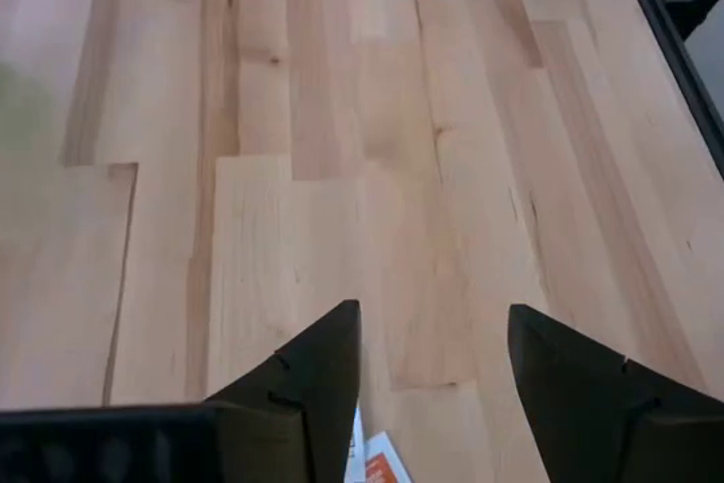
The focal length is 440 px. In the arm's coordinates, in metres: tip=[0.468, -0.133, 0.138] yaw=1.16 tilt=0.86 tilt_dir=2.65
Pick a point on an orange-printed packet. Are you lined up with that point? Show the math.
Orange-printed packet: pixel (380, 458)
Where the gripper would land if lowered vertically: (399, 400)
Error right in the picture ≈ -0.009 m
Error up in the picture ≈ -0.026 m
Picture right, in the arm's axes = (cos(yaw), sin(yaw)) = (cos(1.16), sin(1.16)) = (0.399, 0.917)
Picture up, in the arm's axes = (-sin(yaw), cos(yaw)) = (-0.917, 0.399)
Move = error right · picture right + error up · picture up = -0.009 · (0.399, 0.917) + (-0.026) · (-0.917, 0.399) = (0.020, -0.019) m
New position = tip + move = (0.468, -0.133) + (0.020, -0.019) = (0.488, -0.152) m
Length of the move = √(0.020² + (-0.019)²) = 0.028 m
Lined up (within 0.02 m)? 0.028 ≥ 0.02, so no
